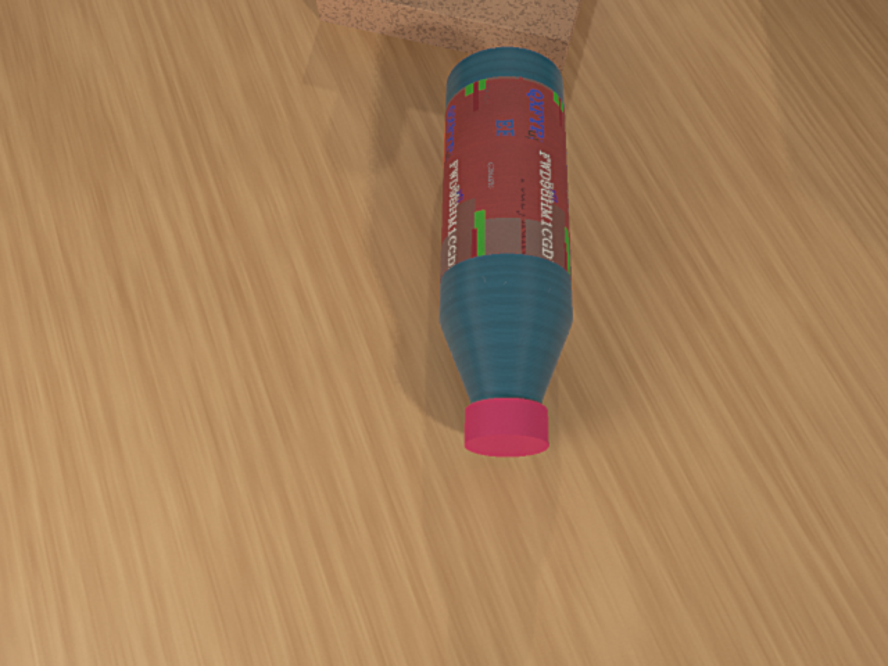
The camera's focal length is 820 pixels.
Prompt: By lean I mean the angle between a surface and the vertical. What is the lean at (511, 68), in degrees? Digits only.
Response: 88

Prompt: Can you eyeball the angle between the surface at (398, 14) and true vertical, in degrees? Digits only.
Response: 0

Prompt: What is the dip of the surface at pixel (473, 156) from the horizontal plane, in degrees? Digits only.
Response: 32

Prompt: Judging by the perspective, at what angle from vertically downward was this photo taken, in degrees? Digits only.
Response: 23

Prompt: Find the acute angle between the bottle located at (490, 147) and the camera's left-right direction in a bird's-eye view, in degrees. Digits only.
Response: 89

